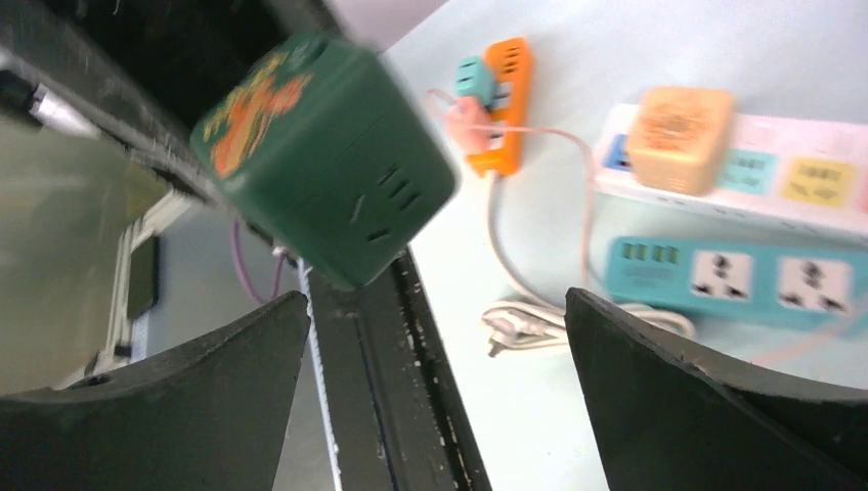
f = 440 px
**Which is closest to the gripper fingers — the peach cube at (679, 138) or the orange strip at (497, 102)?**
peach cube

**Estimate how far the teal strip at (717, 277) sits to the left or right of the gripper tips. I need it in centimeters. Digits only. Positive means right.**
19.4

**how far till the fingertips are even with the teal strip at (717, 277)
I need it in centimeters. Digits only.**
9.5

